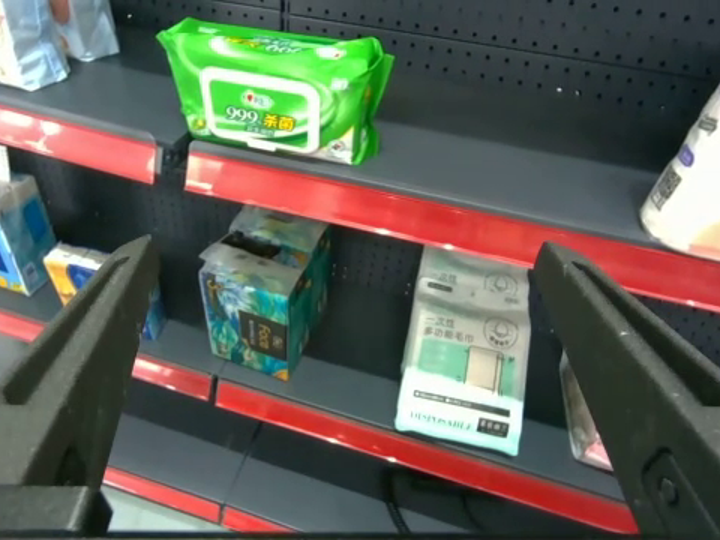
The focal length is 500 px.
* **range to the white package near <719, 207>:** 38.3cm
* **real length of the green wipes pack near <281, 90>:** 18.7cm
* **the green wipes pack near <281, 90> width estimate:** 10.6cm
* **depth of the green wipes pack near <281, 90>:** 42.4cm
* **line length the green wipes pack near <281, 90> to the white package near <719, 207>:** 35.9cm
